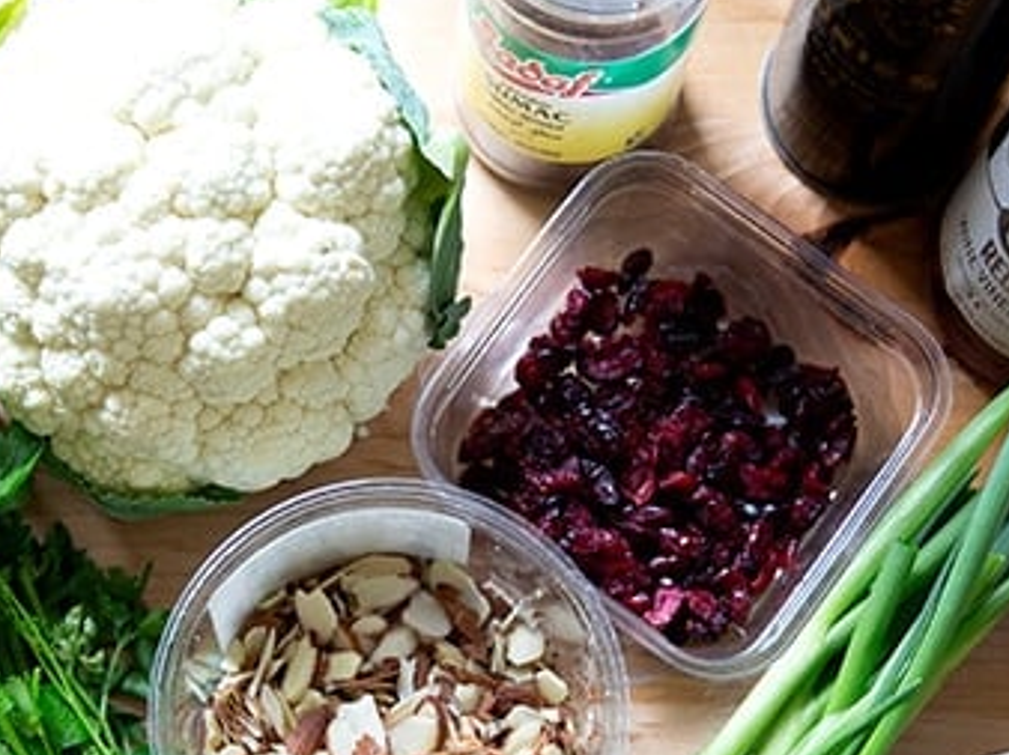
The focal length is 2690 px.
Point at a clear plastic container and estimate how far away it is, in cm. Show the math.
Pixel: (747, 284)
Edges: (532, 243), (903, 481)
Span in the image = √((903 − 532)² + (481 − 243)²) = 441 px
True span ≈ 11.9 cm
Depth = focal length × true span ÷ span in the image = 2690 × 11.9 ÷ 441 = 72.6 cm
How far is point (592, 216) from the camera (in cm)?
73.0
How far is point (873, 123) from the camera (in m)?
0.69
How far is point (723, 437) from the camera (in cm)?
71.8
